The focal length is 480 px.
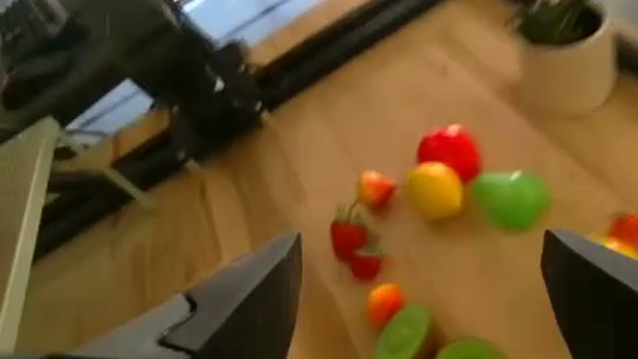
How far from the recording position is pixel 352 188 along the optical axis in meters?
0.46

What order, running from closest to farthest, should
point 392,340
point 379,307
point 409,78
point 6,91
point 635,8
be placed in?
1. point 392,340
2. point 379,307
3. point 409,78
4. point 6,91
5. point 635,8

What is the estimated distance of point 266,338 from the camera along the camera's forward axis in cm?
8.4

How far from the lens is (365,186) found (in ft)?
1.39

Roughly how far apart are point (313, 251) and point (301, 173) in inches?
4.04

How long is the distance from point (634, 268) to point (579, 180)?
0.31 metres

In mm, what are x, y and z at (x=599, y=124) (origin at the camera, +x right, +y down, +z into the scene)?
(233, -46, 371)

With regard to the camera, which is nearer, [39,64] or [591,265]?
[591,265]

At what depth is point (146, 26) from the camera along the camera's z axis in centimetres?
53.1

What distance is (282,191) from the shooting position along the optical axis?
20.11 inches

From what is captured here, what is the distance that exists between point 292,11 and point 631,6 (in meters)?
1.71

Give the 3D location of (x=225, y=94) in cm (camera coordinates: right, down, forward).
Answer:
(-10.9, -10.2, 59.3)

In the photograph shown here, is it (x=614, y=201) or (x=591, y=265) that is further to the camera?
(x=614, y=201)

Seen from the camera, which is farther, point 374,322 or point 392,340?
point 374,322

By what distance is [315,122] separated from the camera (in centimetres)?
55.5

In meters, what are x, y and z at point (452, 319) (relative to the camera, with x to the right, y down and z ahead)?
(0.096, 0.100, 0.337)

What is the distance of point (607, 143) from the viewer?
0.36 metres

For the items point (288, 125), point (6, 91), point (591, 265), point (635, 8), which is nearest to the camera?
point (591, 265)

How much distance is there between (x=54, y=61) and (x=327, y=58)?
49.2 cm

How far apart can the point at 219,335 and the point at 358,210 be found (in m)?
0.38

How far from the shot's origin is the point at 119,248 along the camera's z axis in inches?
22.99

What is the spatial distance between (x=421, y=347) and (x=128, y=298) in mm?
337

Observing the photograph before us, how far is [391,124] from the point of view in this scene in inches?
19.48
